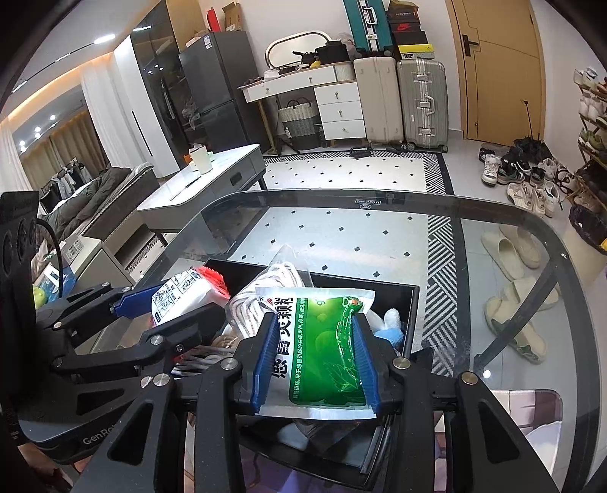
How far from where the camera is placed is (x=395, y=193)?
0.346 meters

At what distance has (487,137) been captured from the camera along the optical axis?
1468 millimetres

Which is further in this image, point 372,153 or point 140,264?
point 372,153

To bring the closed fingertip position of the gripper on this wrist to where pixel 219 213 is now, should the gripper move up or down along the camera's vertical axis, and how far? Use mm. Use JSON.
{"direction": "up", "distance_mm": 142}

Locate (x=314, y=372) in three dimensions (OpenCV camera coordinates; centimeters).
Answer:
(0.0, 5.4, 10.5)

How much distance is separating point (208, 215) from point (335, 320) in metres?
0.440

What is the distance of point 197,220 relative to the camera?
446mm

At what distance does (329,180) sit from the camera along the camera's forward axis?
1.368 metres

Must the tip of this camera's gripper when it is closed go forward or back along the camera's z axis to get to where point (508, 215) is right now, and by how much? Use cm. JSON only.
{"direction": "forward", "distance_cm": 14.1}

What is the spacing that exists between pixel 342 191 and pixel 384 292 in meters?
0.272

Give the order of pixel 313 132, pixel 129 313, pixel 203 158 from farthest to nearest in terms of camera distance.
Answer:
pixel 313 132 → pixel 203 158 → pixel 129 313

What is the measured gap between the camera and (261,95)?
1543mm

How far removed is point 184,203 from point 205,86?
1.670 meters

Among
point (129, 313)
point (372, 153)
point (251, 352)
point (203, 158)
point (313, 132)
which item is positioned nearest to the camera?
point (251, 352)

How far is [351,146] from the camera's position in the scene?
169.5 cm

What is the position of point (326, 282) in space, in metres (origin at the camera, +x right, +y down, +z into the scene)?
(0.007, 0.014, 0.154)

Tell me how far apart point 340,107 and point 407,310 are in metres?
1.801

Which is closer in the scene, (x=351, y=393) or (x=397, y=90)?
(x=351, y=393)

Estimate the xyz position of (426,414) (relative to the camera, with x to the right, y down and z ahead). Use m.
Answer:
(0.033, 0.044, 0.051)

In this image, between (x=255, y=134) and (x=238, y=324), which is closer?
(x=238, y=324)

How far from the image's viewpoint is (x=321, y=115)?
1.578 m

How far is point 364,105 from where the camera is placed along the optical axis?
1387 mm

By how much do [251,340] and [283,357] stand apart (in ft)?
0.070

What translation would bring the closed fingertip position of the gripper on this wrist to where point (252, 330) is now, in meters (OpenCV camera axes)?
(-0.038, 0.005, 0.003)

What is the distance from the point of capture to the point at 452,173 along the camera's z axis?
1179 millimetres

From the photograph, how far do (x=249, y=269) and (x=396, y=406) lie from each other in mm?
142

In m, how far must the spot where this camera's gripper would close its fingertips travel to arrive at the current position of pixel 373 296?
0.036
